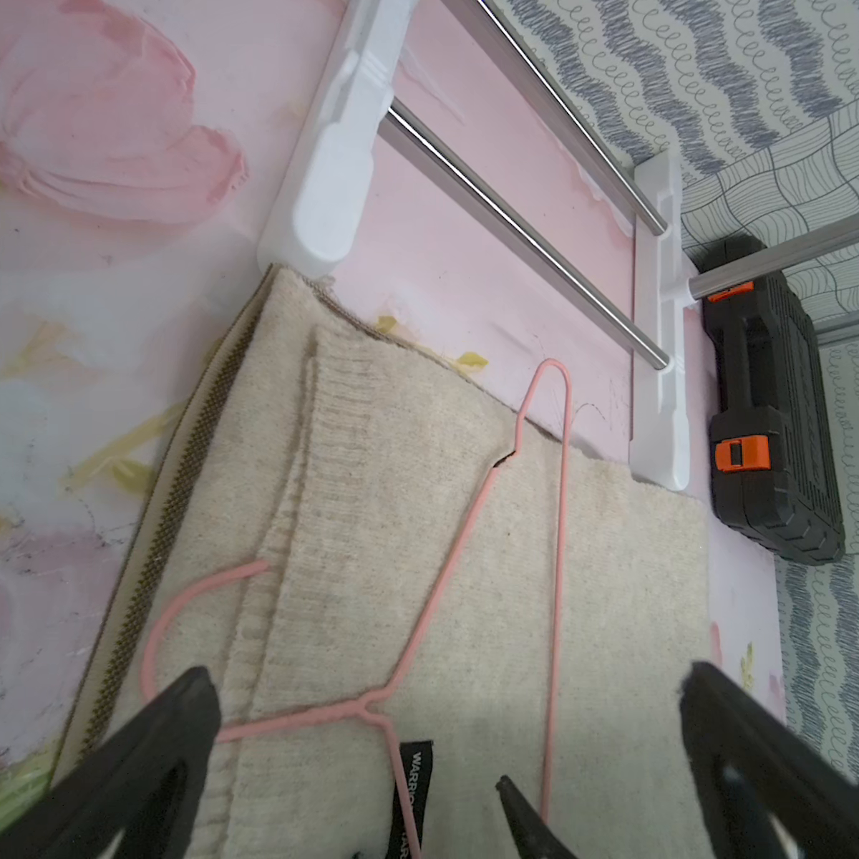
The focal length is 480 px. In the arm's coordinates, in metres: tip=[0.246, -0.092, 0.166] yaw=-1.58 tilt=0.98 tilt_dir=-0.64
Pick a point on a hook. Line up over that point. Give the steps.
Hook: pixel (163, 622)
Spot straight below the gripper: (233, 627)
Error right in the picture ≈ -0.024 m
Error up in the picture ≈ 0.003 m
Picture right, in the arm's axes = (cos(yaw), sin(yaw)) = (cos(-1.58), sin(-1.58)) = (-0.009, -1.000)
Picture up, in the arm's axes = (-sin(yaw), cos(yaw)) = (1.000, -0.009)
Move = error right · picture right + error up · picture up = -0.024 · (-0.009, -1.000) + 0.003 · (1.000, -0.009) = (0.003, 0.024) m
Goal = tip + move = (0.246, -0.092) + (0.003, 0.024) = (0.249, -0.068) m
Length of the move = √(0.003² + 0.024²) = 0.024 m
Lined up before moving (within 0.02 m)? 0.024 ≥ 0.02, so no
